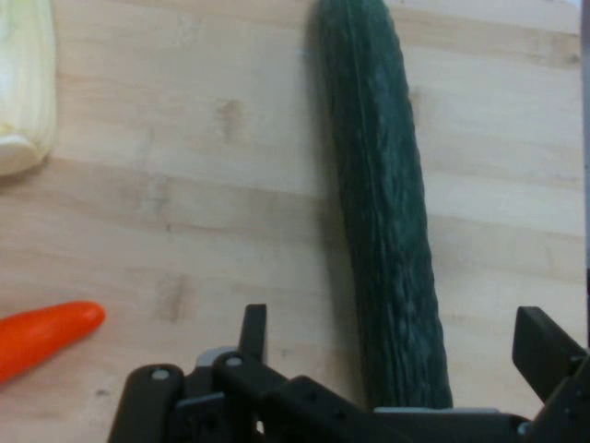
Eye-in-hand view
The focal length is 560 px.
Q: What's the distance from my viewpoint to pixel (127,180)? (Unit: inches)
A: 11.0 inches
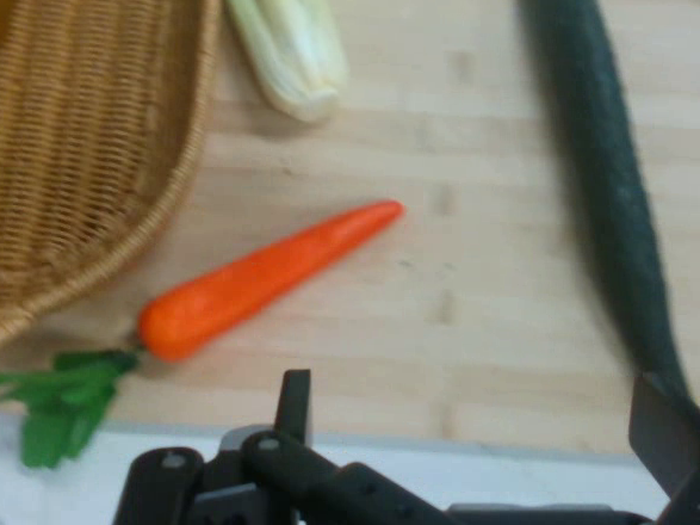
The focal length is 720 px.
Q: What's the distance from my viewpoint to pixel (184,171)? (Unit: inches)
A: 15.6 inches
